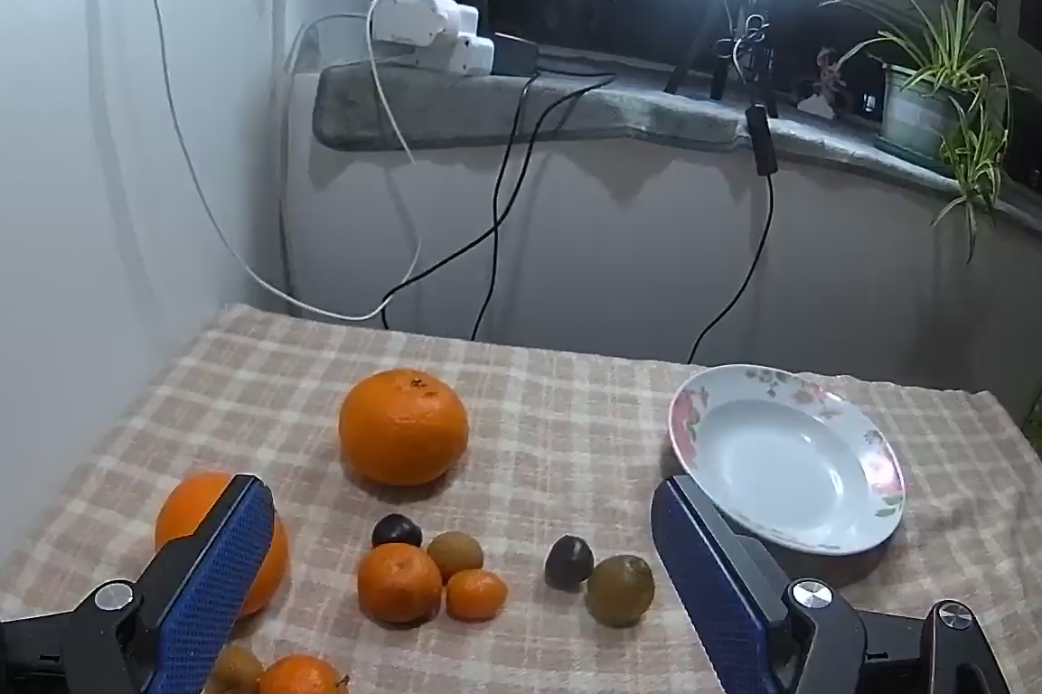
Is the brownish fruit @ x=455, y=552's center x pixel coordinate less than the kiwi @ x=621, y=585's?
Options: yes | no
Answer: yes
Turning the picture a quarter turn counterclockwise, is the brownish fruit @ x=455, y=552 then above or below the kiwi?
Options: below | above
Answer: below
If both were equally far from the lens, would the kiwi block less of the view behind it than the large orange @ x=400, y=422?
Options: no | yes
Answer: yes
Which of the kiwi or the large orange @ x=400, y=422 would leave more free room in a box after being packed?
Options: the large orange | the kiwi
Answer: the kiwi
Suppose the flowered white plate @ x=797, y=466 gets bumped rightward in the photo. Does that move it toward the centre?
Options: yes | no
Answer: no
